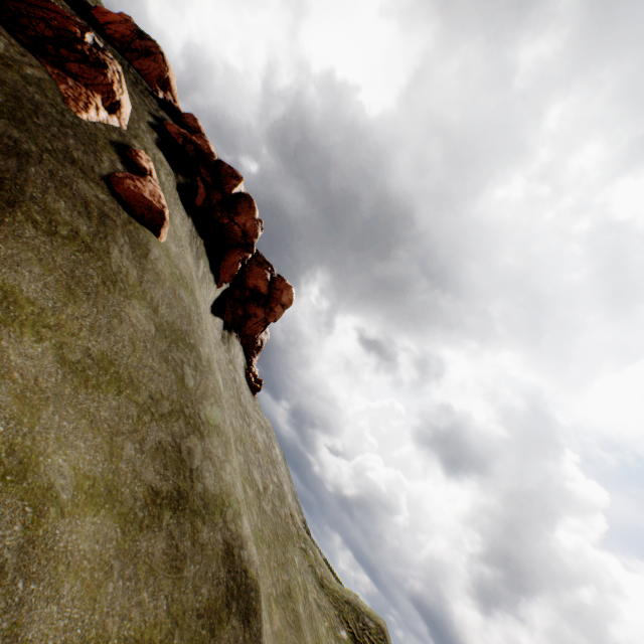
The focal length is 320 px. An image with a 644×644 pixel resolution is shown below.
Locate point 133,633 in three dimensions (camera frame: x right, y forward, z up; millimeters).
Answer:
(-4587, 7828, -7571)

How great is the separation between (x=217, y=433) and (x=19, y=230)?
10.7 meters

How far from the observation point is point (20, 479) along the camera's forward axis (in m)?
6.24

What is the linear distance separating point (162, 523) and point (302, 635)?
16374 mm

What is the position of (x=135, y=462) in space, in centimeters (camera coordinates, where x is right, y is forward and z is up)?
(-577, 995, -434)

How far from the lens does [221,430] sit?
15.9m

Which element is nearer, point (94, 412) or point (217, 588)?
point (94, 412)

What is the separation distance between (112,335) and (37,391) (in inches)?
126

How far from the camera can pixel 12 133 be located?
30.7 feet

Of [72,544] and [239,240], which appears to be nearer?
[72,544]

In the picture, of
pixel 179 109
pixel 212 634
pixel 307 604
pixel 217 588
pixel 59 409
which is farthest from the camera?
pixel 179 109

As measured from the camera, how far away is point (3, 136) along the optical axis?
9.02m

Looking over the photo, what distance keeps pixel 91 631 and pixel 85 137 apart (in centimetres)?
1562

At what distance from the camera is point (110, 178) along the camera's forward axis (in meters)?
12.7

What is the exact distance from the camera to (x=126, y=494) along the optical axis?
30.1ft

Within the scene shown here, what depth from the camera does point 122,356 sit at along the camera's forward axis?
10586 millimetres

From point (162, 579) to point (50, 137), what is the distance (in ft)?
47.2

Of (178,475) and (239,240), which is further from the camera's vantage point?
(239,240)

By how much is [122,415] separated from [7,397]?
3714mm

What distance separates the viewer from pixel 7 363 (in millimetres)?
6711

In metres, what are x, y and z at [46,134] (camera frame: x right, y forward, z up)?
(-9.13, 10.69, 6.23)

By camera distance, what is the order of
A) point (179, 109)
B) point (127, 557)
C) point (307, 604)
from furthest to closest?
point (179, 109), point (307, 604), point (127, 557)

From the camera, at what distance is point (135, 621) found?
8.01 metres
